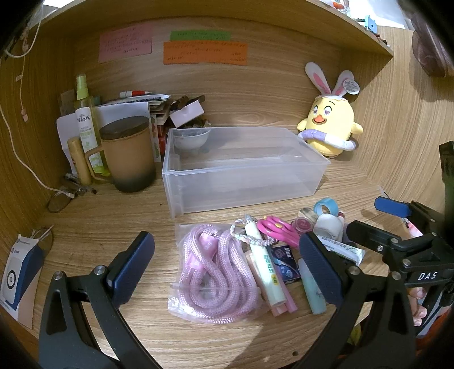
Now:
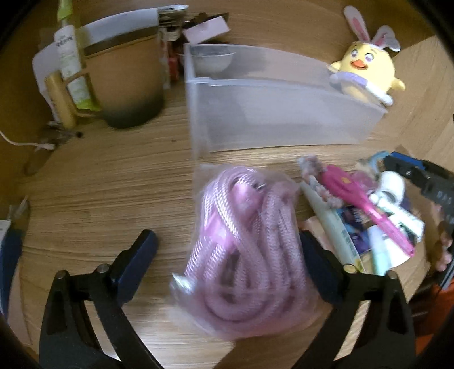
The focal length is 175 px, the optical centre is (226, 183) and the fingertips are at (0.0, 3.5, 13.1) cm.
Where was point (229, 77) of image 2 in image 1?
[203, 155]
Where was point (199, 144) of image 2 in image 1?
[175, 208]
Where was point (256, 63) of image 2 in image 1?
[229, 135]
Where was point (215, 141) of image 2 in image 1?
[187, 206]
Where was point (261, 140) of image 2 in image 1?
[218, 204]
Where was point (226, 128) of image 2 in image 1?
[195, 197]
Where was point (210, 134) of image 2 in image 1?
[183, 201]
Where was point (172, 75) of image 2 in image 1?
[162, 151]
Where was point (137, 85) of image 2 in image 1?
[136, 164]
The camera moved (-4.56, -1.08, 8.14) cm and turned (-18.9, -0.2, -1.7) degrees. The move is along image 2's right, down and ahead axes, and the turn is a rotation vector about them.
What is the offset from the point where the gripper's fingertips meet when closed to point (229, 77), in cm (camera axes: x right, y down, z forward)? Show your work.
Match in image 1: (203, 155)
Lens distortion: large, but it has little effect on this depth
Corrected for the turn = (203, 155) rotated by (18.9, 0.2, 1.7) degrees = (203, 89)
Parallax in x = 203 - 229 = -26 px
Pixels from centre = 203 - 226 = -23 px
Depth = (focal length · move right - pixels from centre · move ahead) / parallax = (175 · (-4.56) - (-23) · 8.14) / (-26) = (-798 - (-187.22)) / (-26) = -610.78 / (-26) = 23.5 cm
Right of the camera ≈ 0.4 cm
Down from the camera ≈ -16.4 cm
Offset = (right, down, depth) - fingertips = (0.4, -16.4, 23.5) - (0.0, 3.5, 13.1) = (0.4, -19.9, 10.4) cm
Between the fingers? no
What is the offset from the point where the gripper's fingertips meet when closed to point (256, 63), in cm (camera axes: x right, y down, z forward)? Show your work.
Match in image 1: (229, 135)
Lens distortion: too large to triangulate
Estimated depth ≈ 22.5 cm
Right of the camera ≈ 4.6 cm
Down from the camera ≈ -19.1 cm
Offset = (right, down, depth) - fingertips = (4.6, -19.1, 22.5) - (0.0, 3.5, 13.1) = (4.6, -22.6, 9.4) cm
Between the fingers? no
